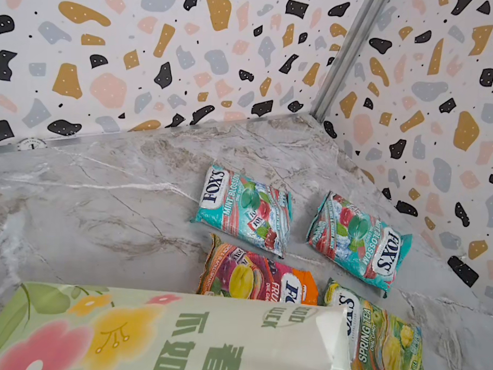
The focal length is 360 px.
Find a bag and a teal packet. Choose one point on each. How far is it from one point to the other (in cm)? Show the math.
Bag: pixel (243, 274), depth ≈ 45.5 cm
Teal packet: pixel (243, 206), depth ≈ 53.1 cm
Gap across the image ≈ 8.0 cm
Depth gap = 53.1 - 45.5 = 7.6 cm
Straight-line distance = √(gap across the image² + depth gap²) = √(8.0² + 7.6²) = 11.0 cm
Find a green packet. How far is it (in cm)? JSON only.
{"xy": [384, 340], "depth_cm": 46.7}
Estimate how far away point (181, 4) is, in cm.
53.4
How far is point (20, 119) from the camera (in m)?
0.531
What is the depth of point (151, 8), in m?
0.517
